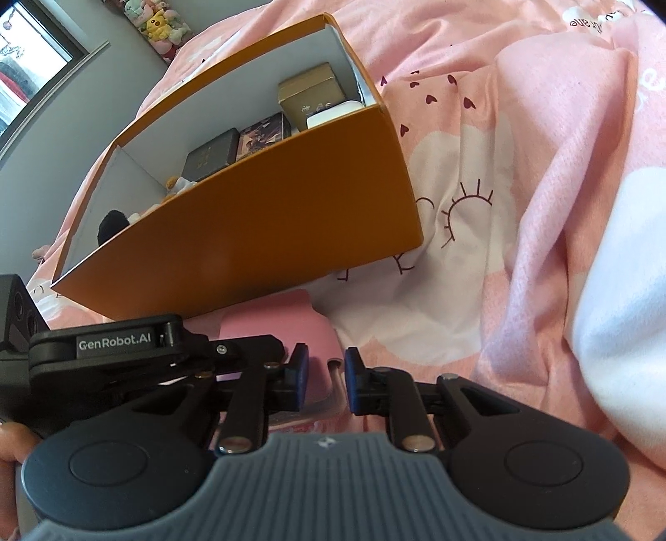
**Question:** Estimate the camera's range to the point at column 219, row 39.
Options: 24.5 inches | 45.0 inches
**Answer:** 24.5 inches

**Question:** If you stretched a string from the point at column 267, row 355 straight to the point at column 179, row 136, how long would it be?
Options: 20.9 inches | 36.3 inches | 12.1 inches | 62.9 inches
**Answer:** 12.1 inches

**Question:** Which has the larger depth value, the point at column 267, row 355 or the point at column 184, row 297?
Options: the point at column 184, row 297 | the point at column 267, row 355
**Answer:** the point at column 184, row 297

**Question:** More than 20 inches between the camera and the point at column 179, row 136?
Options: No | Yes
**Answer:** No

**Question:** Tell me how far into the scene the point at column 273, row 154 sits, measured from the camera.
Options: 1.4 inches | 5.2 inches | 10.2 inches | 2.7 inches
**Answer:** 5.2 inches

**Question:** Depth to the point at column 233, row 207, please.
Options: 6.3 inches | 2.9 inches
**Answer:** 6.3 inches

